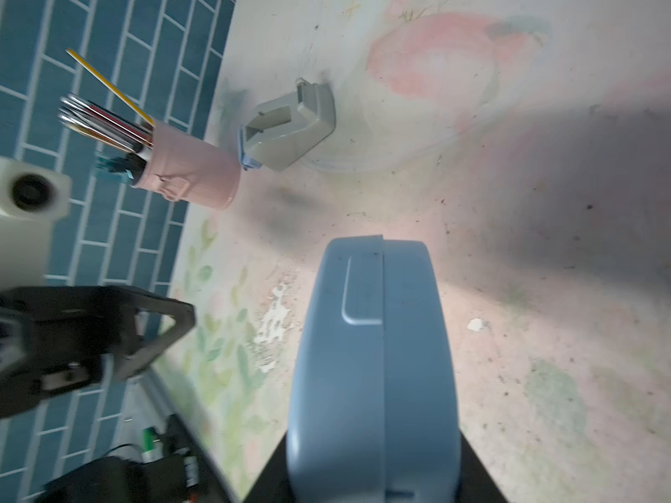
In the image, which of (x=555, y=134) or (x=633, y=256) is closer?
(x=633, y=256)

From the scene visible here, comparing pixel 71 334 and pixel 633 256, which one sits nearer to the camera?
pixel 633 256

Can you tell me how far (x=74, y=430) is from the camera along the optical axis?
1.971ft

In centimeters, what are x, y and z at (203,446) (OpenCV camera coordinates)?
(-19.3, 27.0, 43.4)

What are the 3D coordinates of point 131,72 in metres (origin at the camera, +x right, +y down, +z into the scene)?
(-0.346, -0.286, 0.537)

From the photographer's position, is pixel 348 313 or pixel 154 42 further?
pixel 154 42

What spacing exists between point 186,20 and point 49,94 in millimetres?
252

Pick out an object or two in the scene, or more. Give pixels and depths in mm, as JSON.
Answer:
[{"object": "grey tape dispenser", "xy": [289, 130], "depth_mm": 339}]

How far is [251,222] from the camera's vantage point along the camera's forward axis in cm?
43.0

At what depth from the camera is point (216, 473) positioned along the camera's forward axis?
40.3cm

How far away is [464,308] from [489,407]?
0.224 ft

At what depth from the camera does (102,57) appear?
0.510 meters

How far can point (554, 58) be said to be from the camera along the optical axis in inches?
7.85

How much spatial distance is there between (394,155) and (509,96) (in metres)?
0.106

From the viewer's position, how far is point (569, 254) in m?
0.176

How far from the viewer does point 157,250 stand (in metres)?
0.626

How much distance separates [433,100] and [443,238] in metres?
0.125

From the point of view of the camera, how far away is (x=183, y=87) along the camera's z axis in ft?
1.935
